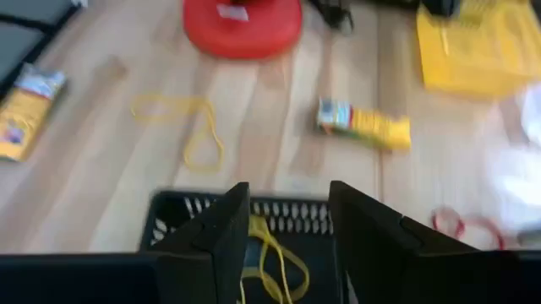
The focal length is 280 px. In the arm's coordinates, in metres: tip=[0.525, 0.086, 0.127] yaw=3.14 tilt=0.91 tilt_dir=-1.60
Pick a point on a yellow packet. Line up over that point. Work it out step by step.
Yellow packet: at (342, 119)
Going straight down, the gripper lands at: (277, 258)
Gap right in the picture ≈ 0.064 m
Gap up in the picture ≈ 0.125 m
Picture right, in the arm's axes = (cos(yaw), sin(yaw)) = (cos(3.14), sin(3.14)) = (-1.000, 0.002)
Picture up, in the arm's axes = (-sin(yaw), cos(yaw)) = (-0.002, -1.000)
Move = gap right × picture right + gap up × picture up = 0.064 × (-1.000, 0.002) + 0.125 × (-0.002, -1.000) = (-0.064, -0.125) m
New position = tip + move = (0.525, 0.086) + (-0.064, -0.125) = (0.461, -0.039) m
Length of the move = √((-0.064)² + (-0.125)²) = 0.140 m
Lined up before the move (within 0.02 m)? 0.140 ≥ 0.02, so no
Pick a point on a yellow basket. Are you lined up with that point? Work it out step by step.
Yellow basket: at (479, 46)
Going straight down, the gripper lands at: (277, 258)
Gap right in the picture ≈ 0.272 m
Gap up in the picture ≈ 0.266 m
Picture right, in the arm's axes = (cos(yaw), sin(yaw)) = (cos(3.14), sin(3.14)) = (-1.000, 0.002)
Picture up, in the arm's axes = (-sin(yaw), cos(yaw)) = (-0.002, -1.000)
Move = gap right × picture right + gap up × picture up = 0.272 × (-1.000, 0.002) + 0.266 × (-0.002, -1.000) = (-0.273, -0.265) m
New position = tip + move = (0.525, 0.086) + (-0.273, -0.265) = (0.252, -0.179) m
Length of the move = √((-0.273)² + (-0.265)²) = 0.380 m
Lined up (within 0.02 m)? 0.380 ≥ 0.02, so no
